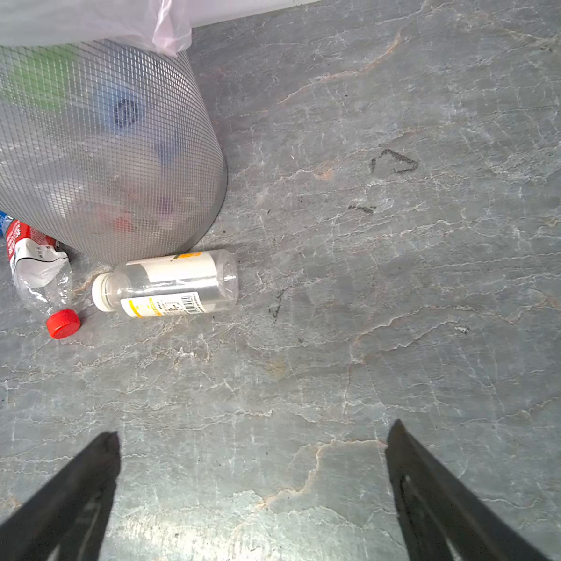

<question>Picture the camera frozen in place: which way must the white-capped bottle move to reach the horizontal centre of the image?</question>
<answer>right</answer>
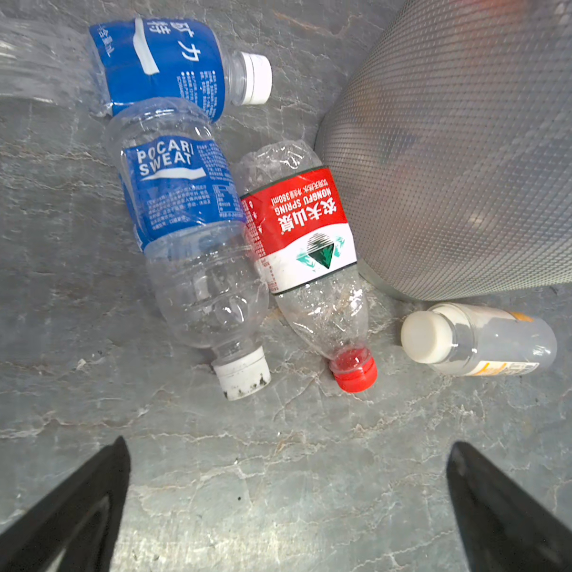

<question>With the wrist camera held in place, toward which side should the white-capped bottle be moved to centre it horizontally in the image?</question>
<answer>left</answer>
